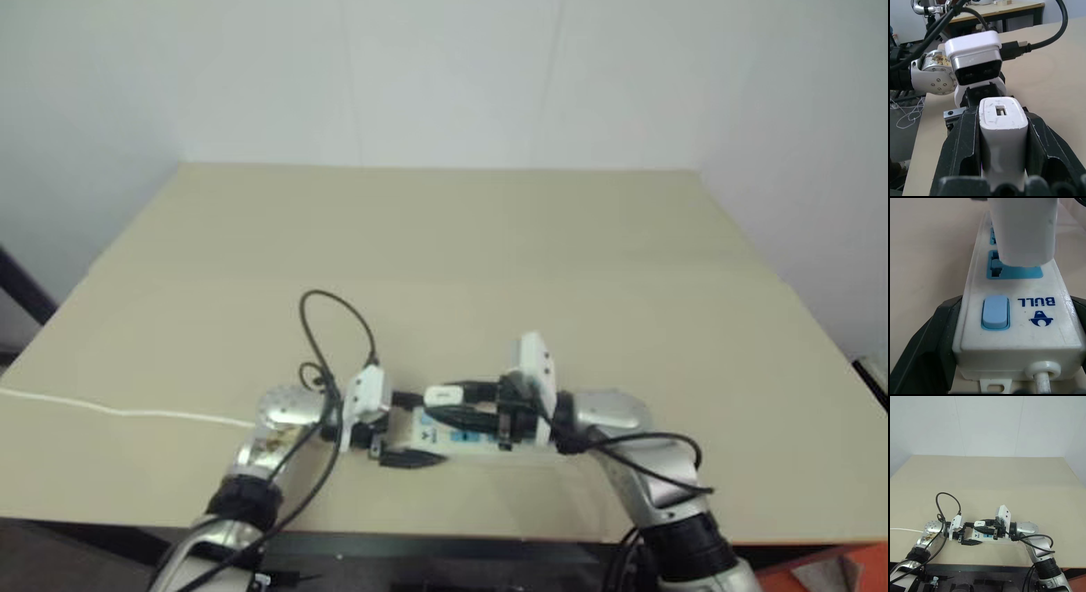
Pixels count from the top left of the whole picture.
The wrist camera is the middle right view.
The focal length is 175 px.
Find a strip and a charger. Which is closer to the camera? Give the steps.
Strip: at (1018, 315), depth ≈ 8.1 cm
Charger: at (1026, 222), depth ≈ 5.9 cm
Compare the depths: 5.9 < 8.1
Closer: charger
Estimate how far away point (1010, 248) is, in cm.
6.6
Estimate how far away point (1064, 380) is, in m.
0.09
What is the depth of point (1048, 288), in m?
0.09
